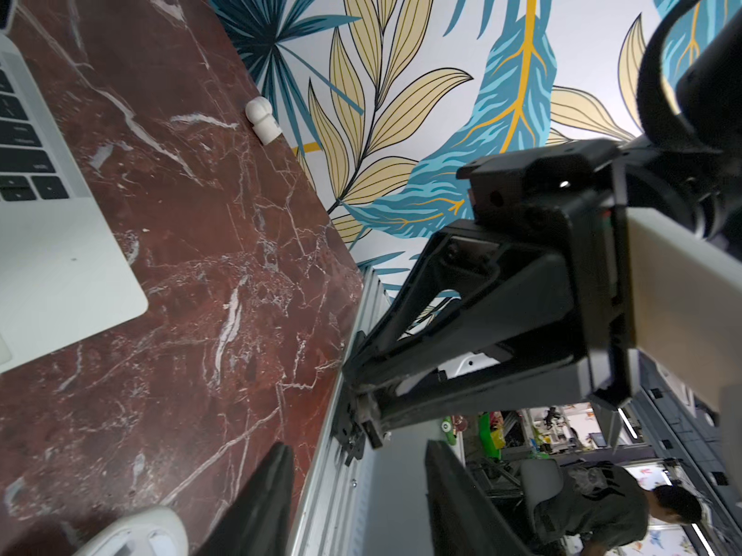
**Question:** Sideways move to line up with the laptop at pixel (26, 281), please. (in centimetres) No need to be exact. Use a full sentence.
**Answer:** The lateral shift required before the jaws line up with the laptop at pixel (26, 281) is 21 cm left.

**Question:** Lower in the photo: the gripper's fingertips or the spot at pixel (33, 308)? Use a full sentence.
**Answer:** In the photo, the gripper's fingertips appear lower than the spot at pixel (33, 308).

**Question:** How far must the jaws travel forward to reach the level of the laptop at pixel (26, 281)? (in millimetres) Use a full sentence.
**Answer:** To be level with the laptop at pixel (26, 281), the gripper must still advance 111 mm.

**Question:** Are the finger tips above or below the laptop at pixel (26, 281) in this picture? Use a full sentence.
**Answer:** The finger tips appear below the laptop at pixel (26, 281) in the picture.

